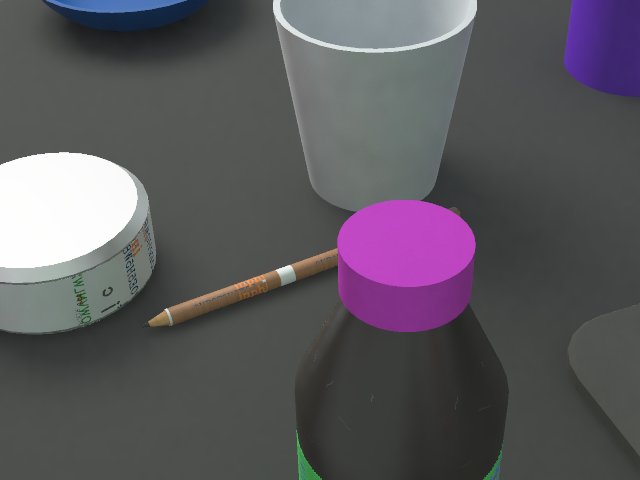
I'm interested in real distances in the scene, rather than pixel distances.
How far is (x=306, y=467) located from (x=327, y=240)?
212mm

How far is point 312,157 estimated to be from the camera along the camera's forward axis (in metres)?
0.48

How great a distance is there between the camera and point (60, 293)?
0.41m

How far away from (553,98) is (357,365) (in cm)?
35.0

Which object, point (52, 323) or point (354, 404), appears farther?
point (52, 323)

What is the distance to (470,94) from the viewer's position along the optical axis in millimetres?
558

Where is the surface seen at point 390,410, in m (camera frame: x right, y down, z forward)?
(0.016, 0.038, 0.237)

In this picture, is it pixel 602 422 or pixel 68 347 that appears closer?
pixel 602 422

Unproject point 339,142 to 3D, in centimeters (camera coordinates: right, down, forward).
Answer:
(0.8, -4.2, 45.5)

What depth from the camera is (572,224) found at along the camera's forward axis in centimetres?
47.2

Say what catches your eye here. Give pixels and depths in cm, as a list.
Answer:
- bottle (402, 357): 23.3 cm

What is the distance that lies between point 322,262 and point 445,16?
125 mm

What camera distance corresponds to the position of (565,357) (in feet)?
1.34

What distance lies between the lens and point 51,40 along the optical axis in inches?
24.18

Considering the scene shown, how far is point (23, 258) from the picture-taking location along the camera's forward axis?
407 millimetres

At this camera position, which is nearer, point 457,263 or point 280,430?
point 457,263

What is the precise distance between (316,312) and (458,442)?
0.19m

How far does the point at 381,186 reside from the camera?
1.539 feet
